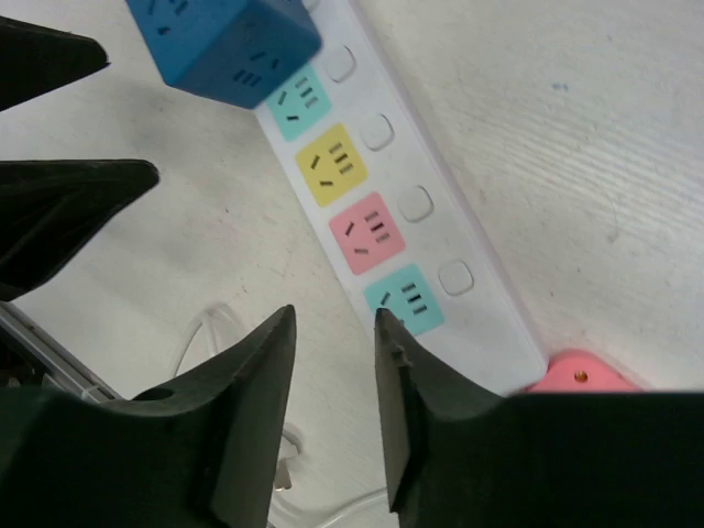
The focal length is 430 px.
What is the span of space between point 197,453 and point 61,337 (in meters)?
0.435

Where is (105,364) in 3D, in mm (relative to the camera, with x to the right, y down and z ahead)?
(-224, 85, 386)

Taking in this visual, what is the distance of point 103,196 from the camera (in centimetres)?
19.2

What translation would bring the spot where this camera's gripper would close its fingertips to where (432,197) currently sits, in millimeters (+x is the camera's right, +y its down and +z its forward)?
(46, -52, 62)

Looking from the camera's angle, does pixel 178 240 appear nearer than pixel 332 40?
No

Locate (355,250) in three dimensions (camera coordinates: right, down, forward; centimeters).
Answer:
(0.2, -1.1, 23.3)

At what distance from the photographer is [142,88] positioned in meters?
0.324

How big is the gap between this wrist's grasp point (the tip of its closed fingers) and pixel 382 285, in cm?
8.3

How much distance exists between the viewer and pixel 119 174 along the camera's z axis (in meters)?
0.189

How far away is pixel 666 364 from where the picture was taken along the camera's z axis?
0.204m

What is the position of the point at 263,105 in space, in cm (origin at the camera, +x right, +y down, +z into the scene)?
(-5.1, -9.5, 24.7)

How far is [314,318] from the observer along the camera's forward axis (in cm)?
28.5

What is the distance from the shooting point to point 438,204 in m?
0.211

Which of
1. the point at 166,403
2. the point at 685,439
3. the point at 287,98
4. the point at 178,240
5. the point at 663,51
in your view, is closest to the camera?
the point at 685,439

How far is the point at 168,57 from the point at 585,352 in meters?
0.245

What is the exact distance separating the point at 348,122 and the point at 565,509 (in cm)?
21.9

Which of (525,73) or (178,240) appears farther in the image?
(178,240)

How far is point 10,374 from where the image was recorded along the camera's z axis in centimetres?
43.9

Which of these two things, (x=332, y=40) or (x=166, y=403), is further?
(x=332, y=40)

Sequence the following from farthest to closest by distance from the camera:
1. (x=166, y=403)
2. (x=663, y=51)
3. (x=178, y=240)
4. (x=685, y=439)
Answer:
(x=178, y=240) > (x=663, y=51) > (x=166, y=403) > (x=685, y=439)

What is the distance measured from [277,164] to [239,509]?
231 millimetres

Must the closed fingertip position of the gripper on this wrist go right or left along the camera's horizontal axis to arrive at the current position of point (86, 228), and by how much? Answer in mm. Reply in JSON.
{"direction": "left", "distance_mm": 118}

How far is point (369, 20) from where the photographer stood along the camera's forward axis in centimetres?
24.4

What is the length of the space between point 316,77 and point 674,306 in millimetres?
211

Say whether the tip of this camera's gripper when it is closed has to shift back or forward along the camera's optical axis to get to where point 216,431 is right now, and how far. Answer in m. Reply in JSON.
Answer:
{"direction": "back", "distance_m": 0.080}

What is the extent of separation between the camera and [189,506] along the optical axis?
65mm

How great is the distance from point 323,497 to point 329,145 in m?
0.236
